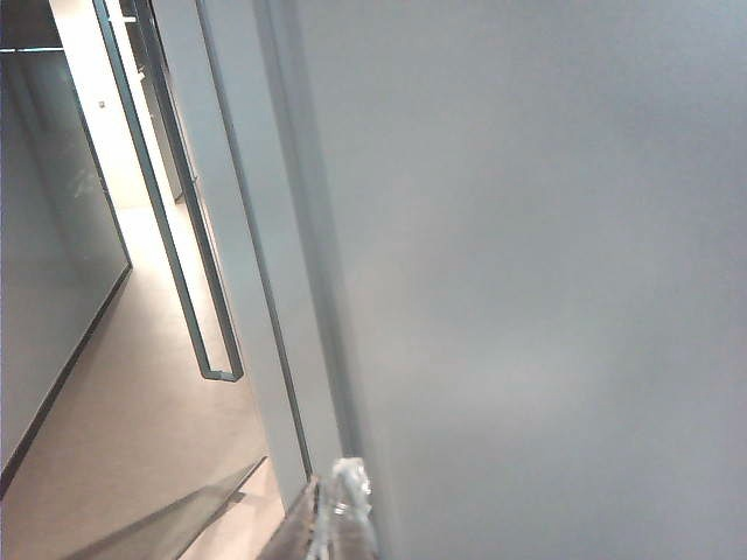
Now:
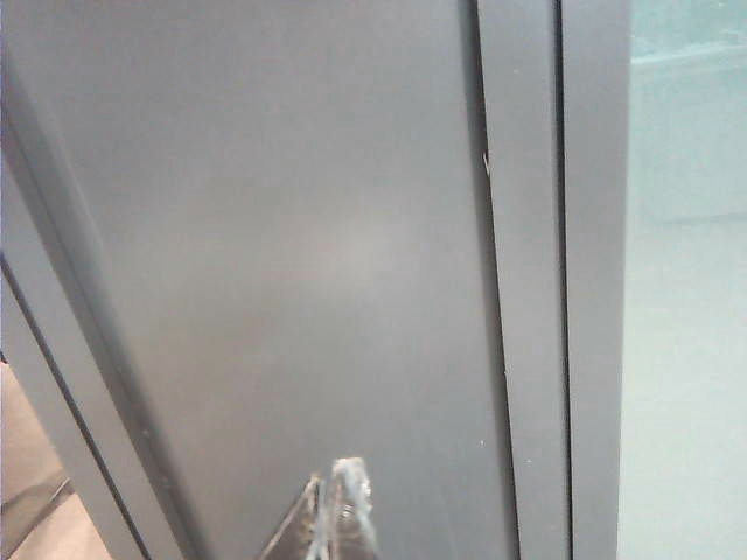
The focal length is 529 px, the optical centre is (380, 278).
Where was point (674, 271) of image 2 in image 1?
out of view
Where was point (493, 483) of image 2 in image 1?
out of view
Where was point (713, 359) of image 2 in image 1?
out of view
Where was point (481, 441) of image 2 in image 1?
out of view
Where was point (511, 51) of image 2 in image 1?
out of view
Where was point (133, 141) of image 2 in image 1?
[439, 454]
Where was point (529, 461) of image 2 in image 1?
out of view
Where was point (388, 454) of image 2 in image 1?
out of view
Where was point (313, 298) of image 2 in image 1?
out of view
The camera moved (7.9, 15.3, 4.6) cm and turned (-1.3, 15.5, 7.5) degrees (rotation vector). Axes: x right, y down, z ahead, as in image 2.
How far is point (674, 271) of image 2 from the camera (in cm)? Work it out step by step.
Same point in image 1: out of view, so can't triangulate
Estimated depth ~ 37.4 cm
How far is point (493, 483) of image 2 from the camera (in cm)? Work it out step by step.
Same point in image 1: out of view, so can't triangulate
Estimated depth ~ 31.8 cm
